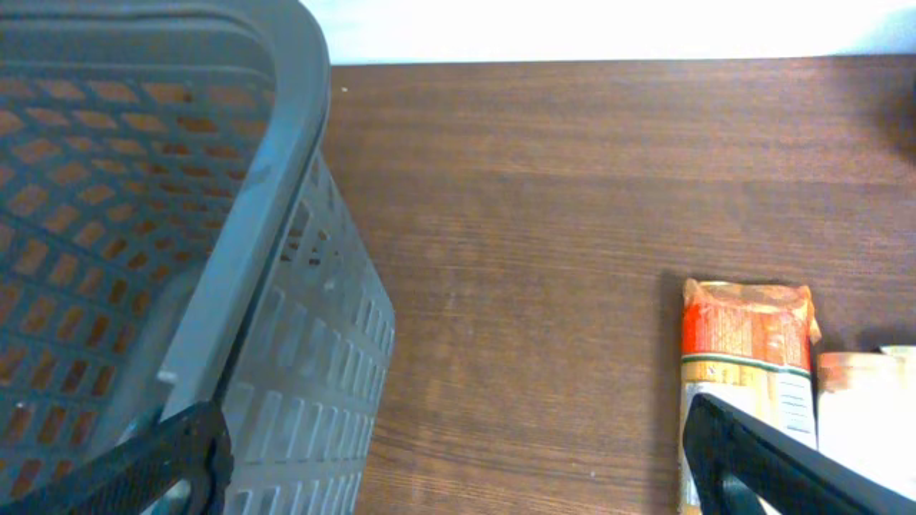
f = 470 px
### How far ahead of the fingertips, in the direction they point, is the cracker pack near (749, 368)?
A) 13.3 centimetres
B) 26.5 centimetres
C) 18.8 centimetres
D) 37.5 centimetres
C)

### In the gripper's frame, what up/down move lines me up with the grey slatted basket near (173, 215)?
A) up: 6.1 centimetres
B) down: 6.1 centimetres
B)

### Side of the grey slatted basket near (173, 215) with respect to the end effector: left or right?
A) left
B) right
A)

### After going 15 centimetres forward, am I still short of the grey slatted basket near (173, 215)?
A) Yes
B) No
A)

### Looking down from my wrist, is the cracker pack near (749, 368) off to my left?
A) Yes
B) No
B)

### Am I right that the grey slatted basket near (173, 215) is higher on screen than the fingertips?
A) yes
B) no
A)

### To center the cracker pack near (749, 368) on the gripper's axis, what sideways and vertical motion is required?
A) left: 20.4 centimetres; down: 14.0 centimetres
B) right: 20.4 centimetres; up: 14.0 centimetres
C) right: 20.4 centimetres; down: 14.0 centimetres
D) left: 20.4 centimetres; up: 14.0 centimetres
C)

